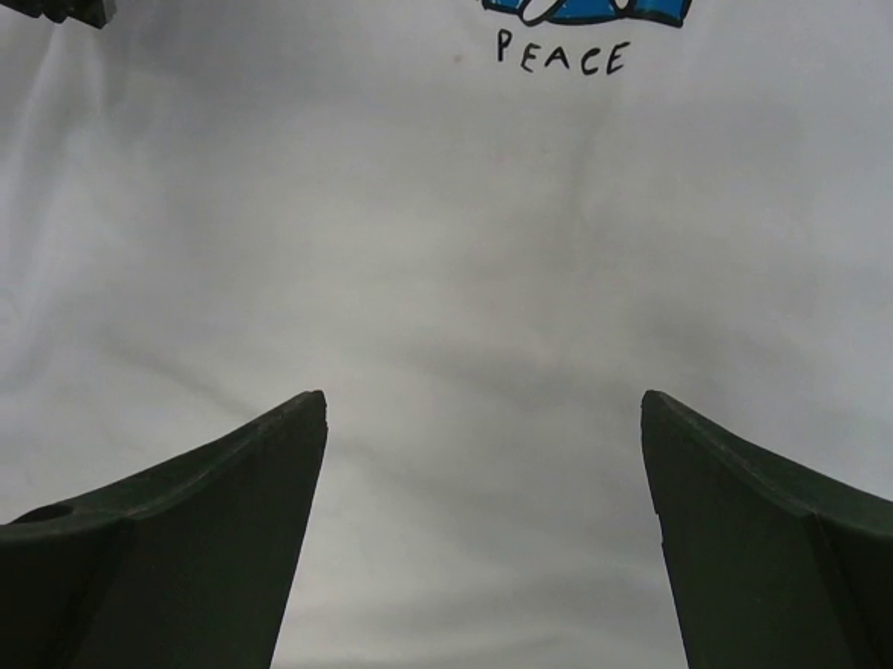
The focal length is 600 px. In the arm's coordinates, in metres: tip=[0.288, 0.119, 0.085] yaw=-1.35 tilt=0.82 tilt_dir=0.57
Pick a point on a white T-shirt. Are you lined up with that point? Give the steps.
White T-shirt: at (481, 199)
Going straight down, the gripper lands at: (551, 362)
Gap right in the image ≈ -0.027 m
Gap up in the image ≈ 0.058 m
Image right, in the arm's axes = (cos(yaw), sin(yaw)) = (cos(-1.35), sin(-1.35)) = (0.219, -0.976)
Image up, in the arm's axes = (-sin(yaw), cos(yaw)) = (0.976, 0.219)
Move = gap right × image right + gap up × image up = -0.027 × (0.219, -0.976) + 0.058 × (0.976, 0.219) = (0.051, 0.039) m
Target = tip + move = (0.288, 0.119) + (0.051, 0.039) = (0.339, 0.158) m
Distance to move = √(0.051² + 0.039²) = 0.064 m
Lined up (within 0.02 m)? 0.064 ≥ 0.02, so no
